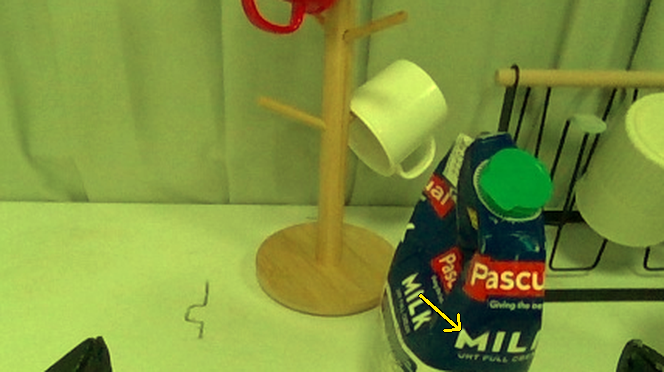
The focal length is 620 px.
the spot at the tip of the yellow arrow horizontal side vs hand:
right
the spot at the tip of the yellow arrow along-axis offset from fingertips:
5.6 in
